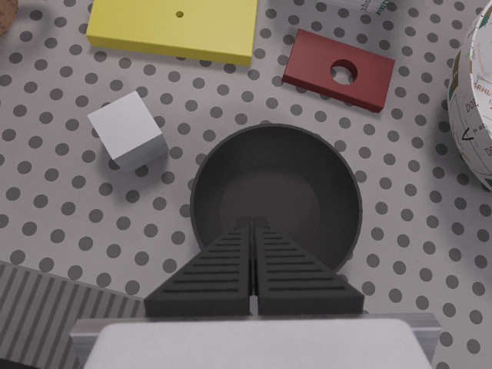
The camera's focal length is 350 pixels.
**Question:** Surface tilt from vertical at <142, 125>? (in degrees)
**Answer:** About 90°

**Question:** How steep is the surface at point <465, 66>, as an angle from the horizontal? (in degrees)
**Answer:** About 86°

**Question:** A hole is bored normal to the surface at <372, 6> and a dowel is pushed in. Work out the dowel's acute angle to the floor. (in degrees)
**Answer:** About 0°

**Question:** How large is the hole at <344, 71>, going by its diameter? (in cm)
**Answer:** About 1.8 cm

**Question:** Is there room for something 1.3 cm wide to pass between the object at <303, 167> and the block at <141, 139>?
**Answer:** Yes

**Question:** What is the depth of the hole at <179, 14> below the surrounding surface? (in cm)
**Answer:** About 0.4 cm

